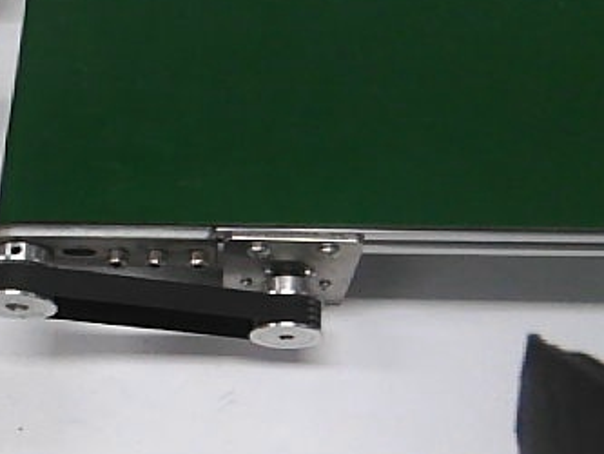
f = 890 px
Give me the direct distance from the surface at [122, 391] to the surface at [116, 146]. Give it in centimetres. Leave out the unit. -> 10.1
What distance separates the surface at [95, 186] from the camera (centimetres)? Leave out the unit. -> 30.8
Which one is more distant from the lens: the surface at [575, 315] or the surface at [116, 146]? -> surface at [575, 315]
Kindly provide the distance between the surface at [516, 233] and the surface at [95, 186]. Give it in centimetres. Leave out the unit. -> 14.7
